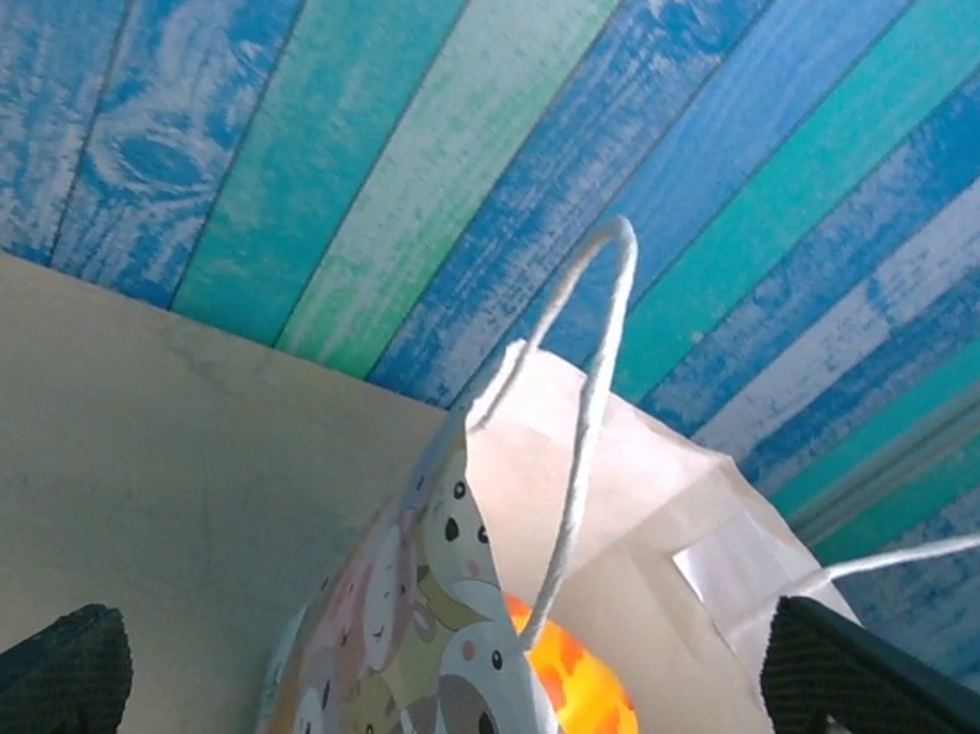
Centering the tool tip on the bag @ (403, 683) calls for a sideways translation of 0.012 metres left.
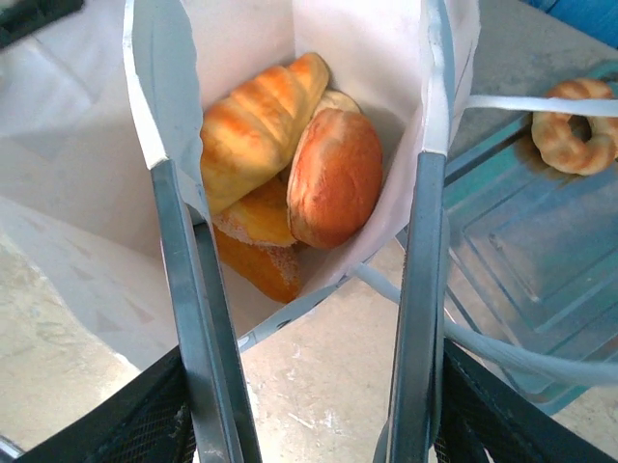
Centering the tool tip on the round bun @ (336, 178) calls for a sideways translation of 0.013 metres right.
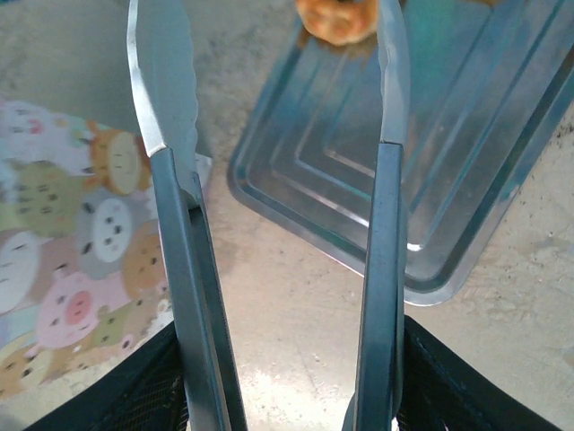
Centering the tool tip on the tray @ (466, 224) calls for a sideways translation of 0.150 metres right.
